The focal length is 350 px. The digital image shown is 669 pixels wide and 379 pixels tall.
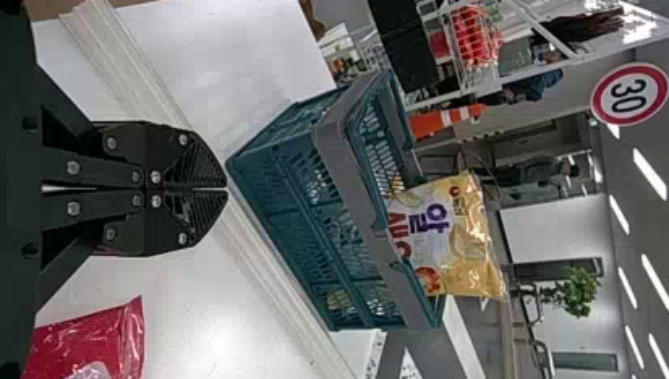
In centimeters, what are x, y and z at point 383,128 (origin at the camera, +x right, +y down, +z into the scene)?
(7.2, -9.0, 52.0)

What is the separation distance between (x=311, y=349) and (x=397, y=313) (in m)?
0.122

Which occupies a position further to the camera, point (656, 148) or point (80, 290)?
point (656, 148)

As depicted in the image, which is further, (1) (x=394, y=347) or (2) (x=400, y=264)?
(1) (x=394, y=347)

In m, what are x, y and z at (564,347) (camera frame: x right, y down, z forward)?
(5.663, 3.893, 8.591)

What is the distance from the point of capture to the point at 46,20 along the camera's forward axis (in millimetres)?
277

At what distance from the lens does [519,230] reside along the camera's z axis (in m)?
8.471

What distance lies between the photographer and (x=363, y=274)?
438 millimetres

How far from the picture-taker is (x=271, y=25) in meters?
0.549

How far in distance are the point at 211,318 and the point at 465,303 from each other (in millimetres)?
4799

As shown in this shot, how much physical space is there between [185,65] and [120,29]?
96 millimetres

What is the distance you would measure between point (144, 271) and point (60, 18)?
21.9cm

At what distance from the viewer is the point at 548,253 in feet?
27.427

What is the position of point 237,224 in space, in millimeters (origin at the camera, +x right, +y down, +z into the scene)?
(-101, 36, 366)

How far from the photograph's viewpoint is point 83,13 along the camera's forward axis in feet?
0.925

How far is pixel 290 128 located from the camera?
0.425 meters

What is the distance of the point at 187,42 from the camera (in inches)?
15.44

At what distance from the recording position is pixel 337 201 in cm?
38.6

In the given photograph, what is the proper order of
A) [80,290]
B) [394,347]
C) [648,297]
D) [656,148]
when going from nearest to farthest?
[80,290] < [394,347] < [656,148] < [648,297]

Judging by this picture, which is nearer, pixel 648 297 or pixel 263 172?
pixel 263 172

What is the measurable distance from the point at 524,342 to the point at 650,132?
4462 mm

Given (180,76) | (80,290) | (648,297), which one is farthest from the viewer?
(648,297)

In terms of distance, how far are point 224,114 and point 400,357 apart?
2540 millimetres
